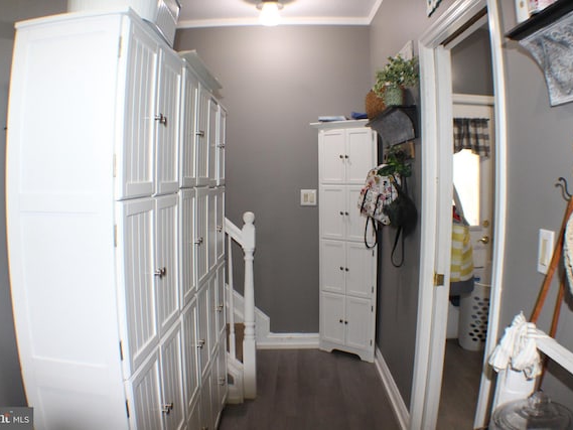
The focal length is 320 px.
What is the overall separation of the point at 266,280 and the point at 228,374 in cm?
92

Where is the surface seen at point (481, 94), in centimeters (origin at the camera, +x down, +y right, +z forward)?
(-105, 170, 282)

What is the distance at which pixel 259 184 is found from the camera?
9.78 ft

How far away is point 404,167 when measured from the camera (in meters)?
2.02

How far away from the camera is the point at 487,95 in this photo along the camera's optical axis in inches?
111

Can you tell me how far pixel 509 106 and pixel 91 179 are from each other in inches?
50.2

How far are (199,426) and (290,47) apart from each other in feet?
9.47

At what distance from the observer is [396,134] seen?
197 centimetres

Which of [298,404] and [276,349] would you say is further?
[276,349]

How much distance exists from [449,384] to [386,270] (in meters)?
0.92

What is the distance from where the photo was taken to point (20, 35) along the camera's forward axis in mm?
986

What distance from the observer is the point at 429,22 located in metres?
1.59

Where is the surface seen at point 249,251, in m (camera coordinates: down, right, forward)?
(0.25, -0.25, 2.20)

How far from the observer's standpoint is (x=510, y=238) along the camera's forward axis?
103cm

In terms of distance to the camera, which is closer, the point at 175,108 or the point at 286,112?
the point at 175,108

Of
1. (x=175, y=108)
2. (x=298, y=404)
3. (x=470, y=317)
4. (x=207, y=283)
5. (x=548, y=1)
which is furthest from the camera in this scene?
(x=470, y=317)

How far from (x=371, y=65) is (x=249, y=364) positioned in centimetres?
261

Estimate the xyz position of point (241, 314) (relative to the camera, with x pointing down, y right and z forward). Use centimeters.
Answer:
(91, -41, 294)

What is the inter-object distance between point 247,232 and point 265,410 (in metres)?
1.22

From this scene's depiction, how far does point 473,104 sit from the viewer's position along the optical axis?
2.79 m

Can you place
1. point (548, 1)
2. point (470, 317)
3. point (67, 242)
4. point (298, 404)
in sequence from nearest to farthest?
point (548, 1) → point (67, 242) → point (298, 404) → point (470, 317)

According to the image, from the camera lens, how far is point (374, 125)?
217 centimetres
